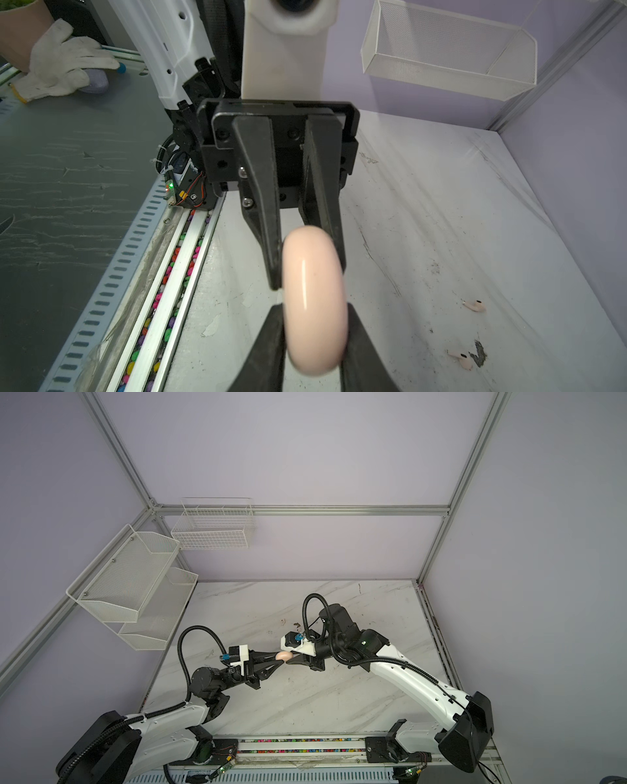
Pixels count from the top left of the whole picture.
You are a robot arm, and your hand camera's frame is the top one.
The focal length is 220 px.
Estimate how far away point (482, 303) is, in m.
0.37
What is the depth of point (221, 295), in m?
0.32
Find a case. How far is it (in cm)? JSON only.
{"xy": [313, 271], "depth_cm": 7.1}
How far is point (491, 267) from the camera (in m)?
0.41
